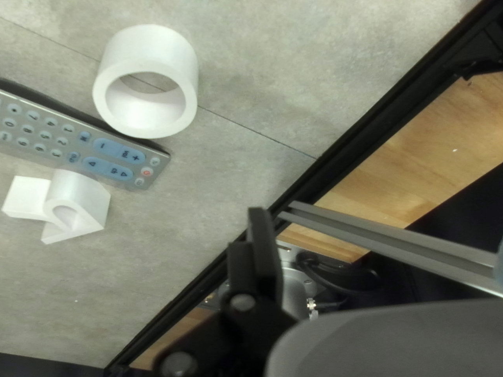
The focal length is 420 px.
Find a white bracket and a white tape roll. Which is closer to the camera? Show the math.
White bracket: at (67, 200), depth ≈ 34.5 cm
White tape roll: at (146, 49), depth ≈ 25.3 cm
Compare the depths: 25.3 < 34.5
Answer: white tape roll
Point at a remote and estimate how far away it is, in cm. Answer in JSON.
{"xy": [41, 131], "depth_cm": 30.6}
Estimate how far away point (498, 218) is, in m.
0.370
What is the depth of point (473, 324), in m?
0.082
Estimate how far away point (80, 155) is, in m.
0.328
